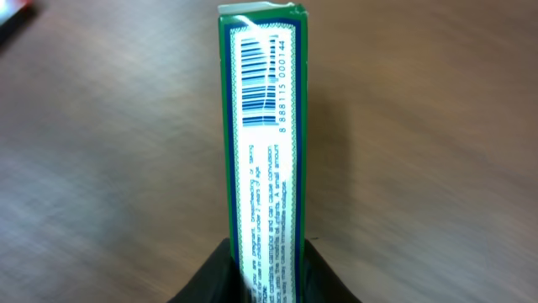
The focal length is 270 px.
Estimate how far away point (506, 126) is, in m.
0.126
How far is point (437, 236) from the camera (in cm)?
13.0
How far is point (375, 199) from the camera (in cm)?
13.0
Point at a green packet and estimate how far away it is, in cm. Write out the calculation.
Position in the image: (262, 26)
Endpoints: (225, 152), (305, 152)
Span in the image = 305 - 225 = 80 px
Physical span ≈ 2.1 cm
Depth = focal length * physical span / span in the image = 270 * 2.1 / 80 = 7.1 cm
